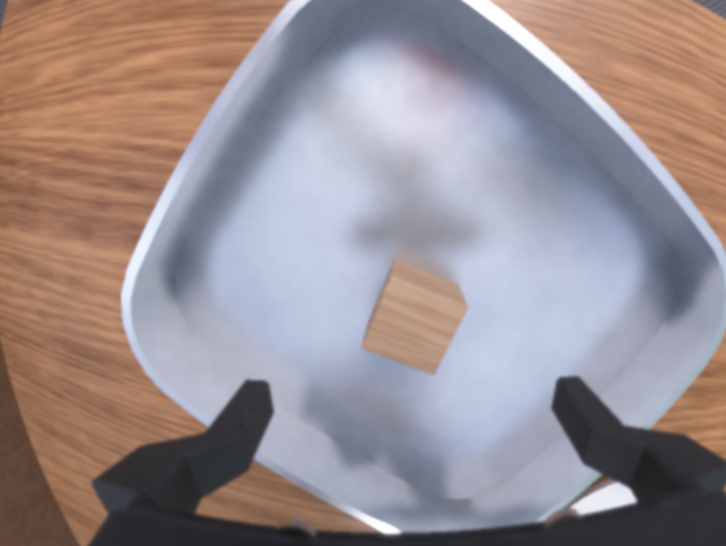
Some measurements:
[request] Tell me if the tray @ (449, 191) is farther away than point (145, 405).
[reply] No
[request] Does the block @ (414, 318) lie beyond 30 centimeters of the camera?
[reply] No
[request] Is point (514, 33) more in the foreground than point (283, 259)?
[reply] Yes
[request] Can you estimate how far the tray @ (449, 191) is from the block @ (414, 318)? Report lengths in centimeters. Digits only.
[reply] 5.9
